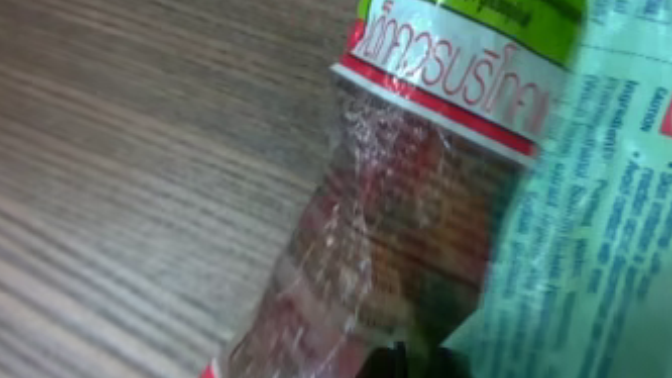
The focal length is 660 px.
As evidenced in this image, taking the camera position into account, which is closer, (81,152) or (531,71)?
(531,71)

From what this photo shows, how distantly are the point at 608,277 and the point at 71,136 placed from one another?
0.123m

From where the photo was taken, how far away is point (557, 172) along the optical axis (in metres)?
0.091

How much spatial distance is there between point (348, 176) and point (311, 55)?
0.120 feet

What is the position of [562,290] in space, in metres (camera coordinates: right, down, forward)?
(0.032, 0.014, 0.092)

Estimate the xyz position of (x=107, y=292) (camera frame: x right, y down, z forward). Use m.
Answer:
(-0.052, 0.024, 0.162)

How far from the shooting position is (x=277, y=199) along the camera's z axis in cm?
13.8

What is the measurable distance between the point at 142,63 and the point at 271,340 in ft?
0.228

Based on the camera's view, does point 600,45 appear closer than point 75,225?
Yes

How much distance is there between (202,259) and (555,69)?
90 millimetres

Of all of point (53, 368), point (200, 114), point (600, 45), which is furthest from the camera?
point (53, 368)

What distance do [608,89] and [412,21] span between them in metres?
0.030

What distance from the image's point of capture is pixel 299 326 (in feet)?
0.362

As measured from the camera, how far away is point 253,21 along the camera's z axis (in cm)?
13.4

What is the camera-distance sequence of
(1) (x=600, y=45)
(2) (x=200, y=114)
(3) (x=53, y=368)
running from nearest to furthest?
(1) (x=600, y=45) < (2) (x=200, y=114) < (3) (x=53, y=368)

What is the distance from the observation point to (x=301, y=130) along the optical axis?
0.437 feet

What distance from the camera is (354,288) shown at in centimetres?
10.3

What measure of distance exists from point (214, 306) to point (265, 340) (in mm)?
36

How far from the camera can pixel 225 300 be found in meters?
0.148

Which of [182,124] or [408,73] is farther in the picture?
[182,124]

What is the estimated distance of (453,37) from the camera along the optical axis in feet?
0.300

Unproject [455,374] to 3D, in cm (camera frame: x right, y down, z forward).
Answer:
(1.5, 2.3, 8.1)

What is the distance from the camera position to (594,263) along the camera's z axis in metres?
0.090
